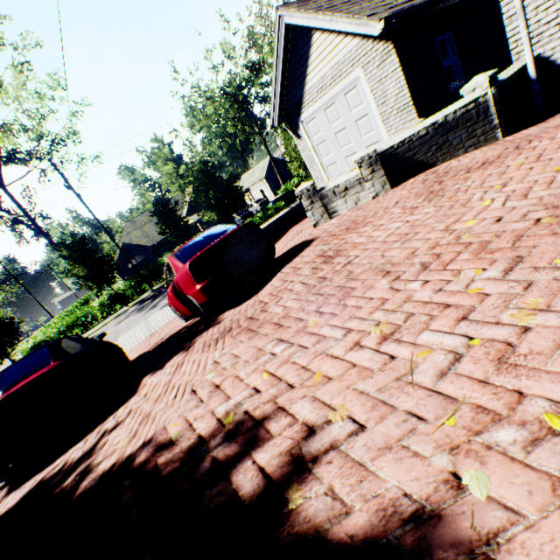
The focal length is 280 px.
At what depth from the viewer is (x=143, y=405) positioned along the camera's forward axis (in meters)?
3.74

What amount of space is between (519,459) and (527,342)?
0.67 metres

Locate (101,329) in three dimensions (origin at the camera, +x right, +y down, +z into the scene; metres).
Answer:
(-13.93, 3.85, 21.80)

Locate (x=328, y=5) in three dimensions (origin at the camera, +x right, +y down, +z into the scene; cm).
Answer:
(145, -818, 835)

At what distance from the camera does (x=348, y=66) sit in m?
8.70

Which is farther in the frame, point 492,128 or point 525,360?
point 492,128

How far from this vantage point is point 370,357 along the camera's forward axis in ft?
6.77

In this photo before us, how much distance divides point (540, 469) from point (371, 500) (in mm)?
685

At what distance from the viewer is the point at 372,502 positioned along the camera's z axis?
1.29 metres

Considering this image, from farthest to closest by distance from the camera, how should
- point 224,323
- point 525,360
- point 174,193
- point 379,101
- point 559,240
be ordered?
point 174,193 > point 379,101 > point 224,323 > point 559,240 > point 525,360

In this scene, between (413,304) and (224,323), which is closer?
(413,304)

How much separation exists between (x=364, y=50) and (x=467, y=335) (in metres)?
9.53

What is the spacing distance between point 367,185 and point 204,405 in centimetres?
495

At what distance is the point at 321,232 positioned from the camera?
227 inches

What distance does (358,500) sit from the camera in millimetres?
1323

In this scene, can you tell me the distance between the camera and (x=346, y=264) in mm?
3691

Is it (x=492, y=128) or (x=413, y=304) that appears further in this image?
(x=492, y=128)

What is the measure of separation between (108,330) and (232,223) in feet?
38.4

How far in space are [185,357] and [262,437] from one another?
2.78 m

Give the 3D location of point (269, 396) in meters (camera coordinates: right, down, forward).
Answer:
(-0.09, 0.95, 2.28)

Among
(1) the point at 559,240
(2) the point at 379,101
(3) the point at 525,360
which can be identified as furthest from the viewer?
(2) the point at 379,101

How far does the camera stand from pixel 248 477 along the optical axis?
174 centimetres

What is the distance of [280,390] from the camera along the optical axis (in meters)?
2.27
